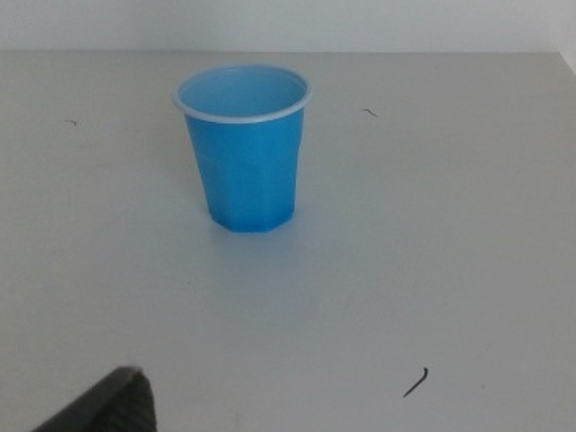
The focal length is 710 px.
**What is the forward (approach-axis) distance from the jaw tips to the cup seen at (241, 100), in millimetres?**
301

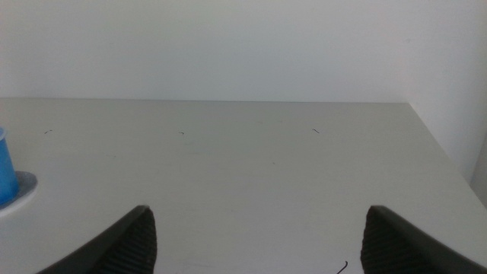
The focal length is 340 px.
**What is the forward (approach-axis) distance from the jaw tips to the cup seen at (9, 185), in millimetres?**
251

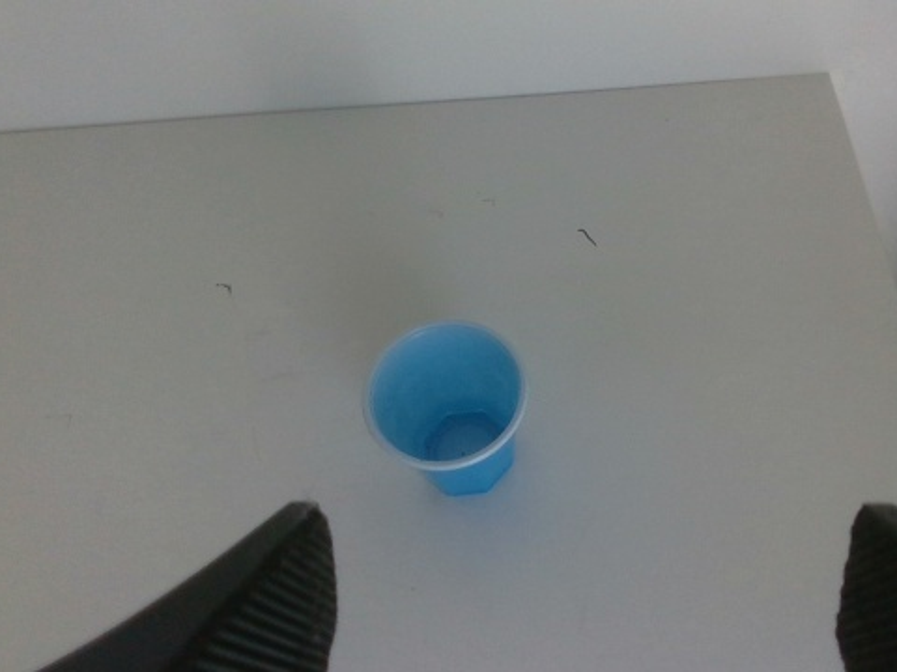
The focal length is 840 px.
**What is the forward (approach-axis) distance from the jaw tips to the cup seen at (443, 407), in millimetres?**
295

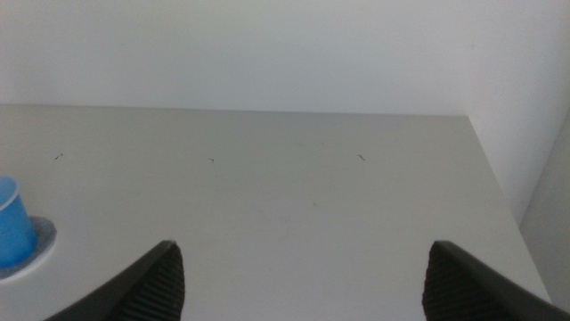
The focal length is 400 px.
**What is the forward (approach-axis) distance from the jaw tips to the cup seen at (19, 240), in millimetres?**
259

